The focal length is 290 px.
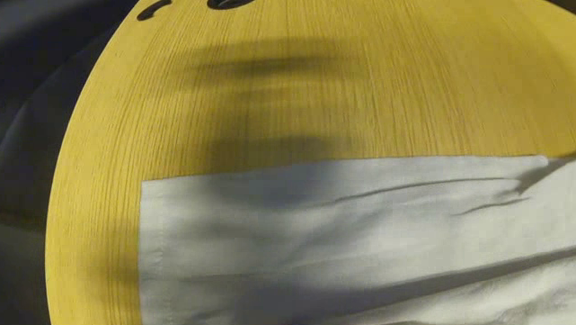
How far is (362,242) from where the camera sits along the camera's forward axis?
0.133m

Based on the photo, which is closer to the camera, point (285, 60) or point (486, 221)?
point (486, 221)

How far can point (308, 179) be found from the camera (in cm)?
15.0

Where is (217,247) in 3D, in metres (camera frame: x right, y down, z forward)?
(-0.038, 0.049, 0.141)

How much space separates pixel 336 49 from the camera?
18.8cm

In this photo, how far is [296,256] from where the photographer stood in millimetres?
135

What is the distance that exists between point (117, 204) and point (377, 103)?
17.7 cm

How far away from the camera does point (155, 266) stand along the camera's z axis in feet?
0.457

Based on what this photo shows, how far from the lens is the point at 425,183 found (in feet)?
0.470

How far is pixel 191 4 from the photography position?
0.235 meters

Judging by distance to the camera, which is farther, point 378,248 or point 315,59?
point 315,59

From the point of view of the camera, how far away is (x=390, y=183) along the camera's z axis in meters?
0.145

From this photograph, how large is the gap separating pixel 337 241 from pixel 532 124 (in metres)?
0.174

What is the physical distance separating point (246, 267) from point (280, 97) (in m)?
0.114

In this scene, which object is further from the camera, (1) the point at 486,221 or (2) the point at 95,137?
(2) the point at 95,137

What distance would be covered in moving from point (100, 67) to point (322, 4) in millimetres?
207

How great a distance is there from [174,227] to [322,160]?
9.2 cm

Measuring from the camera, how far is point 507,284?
10.8 centimetres

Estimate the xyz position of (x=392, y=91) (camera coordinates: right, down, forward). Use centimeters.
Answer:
(6.4, -5.3, 17.0)

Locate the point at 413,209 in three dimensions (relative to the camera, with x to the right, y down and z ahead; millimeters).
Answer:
(65, 26, 137)

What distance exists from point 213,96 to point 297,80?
5.5cm
